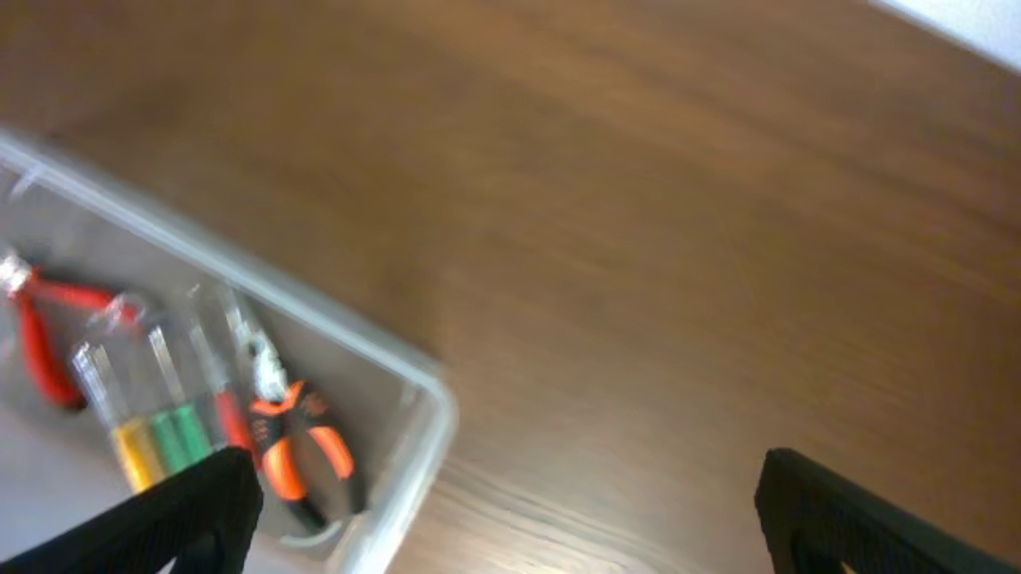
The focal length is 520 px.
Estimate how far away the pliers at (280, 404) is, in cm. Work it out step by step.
True size ≈ 4.3 cm
Edge pixels: (251, 418), (316, 389)
Size in pixels = √((316 - 251)² + (418 - 389)²) = 71 px
Depth = focal length × true size / size in pixels = 520 × 4.3 / 71 = 31.5 cm
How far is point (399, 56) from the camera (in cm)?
33.0
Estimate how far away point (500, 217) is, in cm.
33.8
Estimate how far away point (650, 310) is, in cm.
34.6
